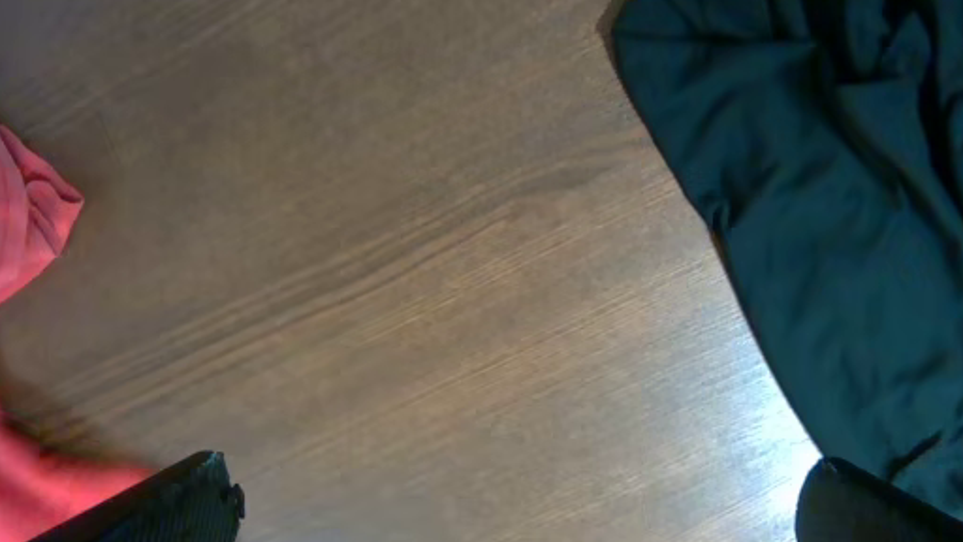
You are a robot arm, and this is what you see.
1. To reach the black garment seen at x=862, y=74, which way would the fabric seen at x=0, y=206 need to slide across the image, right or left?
right
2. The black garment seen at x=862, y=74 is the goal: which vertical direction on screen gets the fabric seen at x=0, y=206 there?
up
